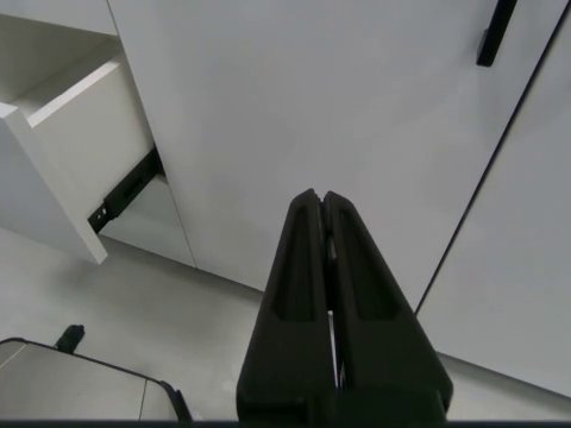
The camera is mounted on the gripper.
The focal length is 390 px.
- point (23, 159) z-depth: 38.1 centimeters
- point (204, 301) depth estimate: 78.9 centimeters
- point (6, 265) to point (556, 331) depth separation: 38.3 centimeters
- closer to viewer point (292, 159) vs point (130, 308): point (292, 159)
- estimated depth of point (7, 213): 48.7 centimeters
